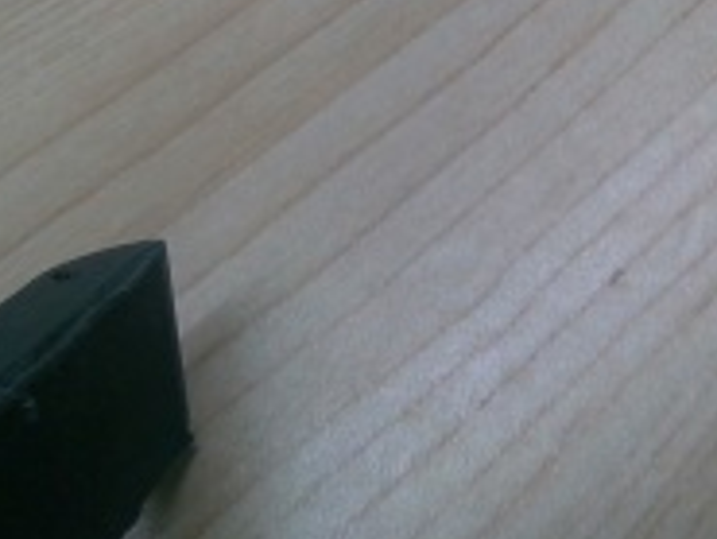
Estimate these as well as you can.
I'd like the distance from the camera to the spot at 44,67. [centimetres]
12.4cm
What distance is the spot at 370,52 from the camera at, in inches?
4.6in
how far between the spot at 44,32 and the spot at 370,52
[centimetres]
4.7cm
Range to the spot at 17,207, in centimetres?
11.6cm
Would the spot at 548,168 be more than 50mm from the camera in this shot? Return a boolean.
true
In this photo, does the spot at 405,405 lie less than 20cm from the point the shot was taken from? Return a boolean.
true
